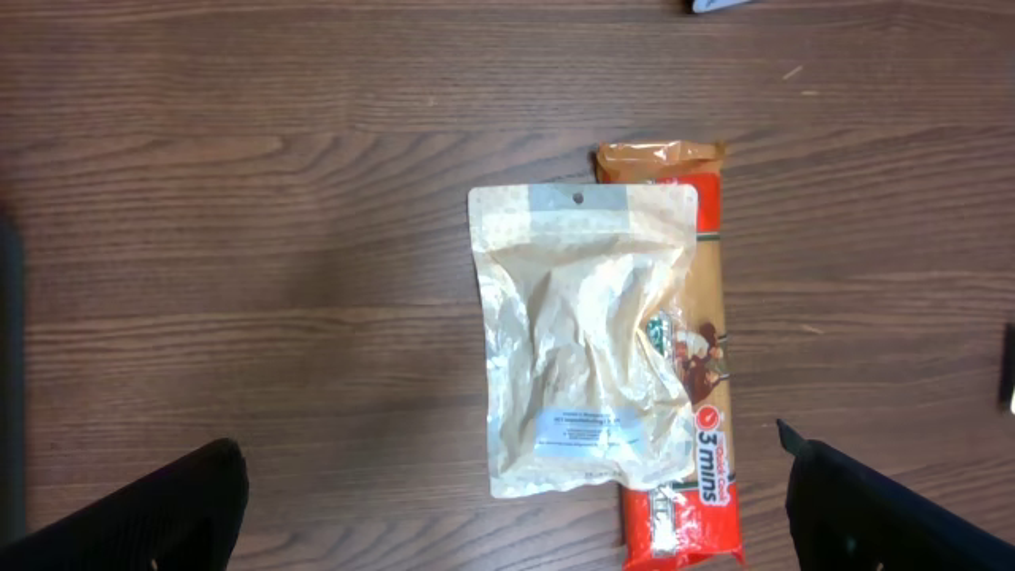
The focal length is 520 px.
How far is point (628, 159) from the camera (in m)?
0.376
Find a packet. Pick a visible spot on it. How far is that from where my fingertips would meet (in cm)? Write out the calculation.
Where the fingertips would meet: pixel (505, 469), depth ≈ 9.5 cm
Packet: pixel (582, 246), depth ≈ 37.4 cm
Ahead = object depth - fingertip depth = 37.4 - 9.5 = 27.9 cm
Right of the fingertips ≈ 5.3 cm
Down from the fingertips ≈ -6.3 cm
Total distance = √(ahead² + right² + down²) = √(27.9² + 5.3² + (-6.3)²) = 29.1 cm
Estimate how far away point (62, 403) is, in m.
0.354
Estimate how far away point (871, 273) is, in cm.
42.3
